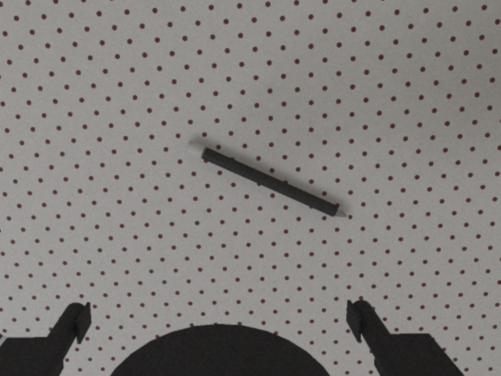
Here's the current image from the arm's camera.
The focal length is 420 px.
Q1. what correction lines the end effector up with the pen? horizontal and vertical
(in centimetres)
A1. Right 2.8 centimeters, up 3.6 centimeters

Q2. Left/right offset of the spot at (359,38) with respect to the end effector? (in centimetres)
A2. Right 8.5 centimeters

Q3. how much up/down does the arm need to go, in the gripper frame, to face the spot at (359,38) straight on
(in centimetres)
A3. Up 12.1 centimeters

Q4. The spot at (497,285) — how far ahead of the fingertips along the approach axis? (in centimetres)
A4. 9.6 centimeters

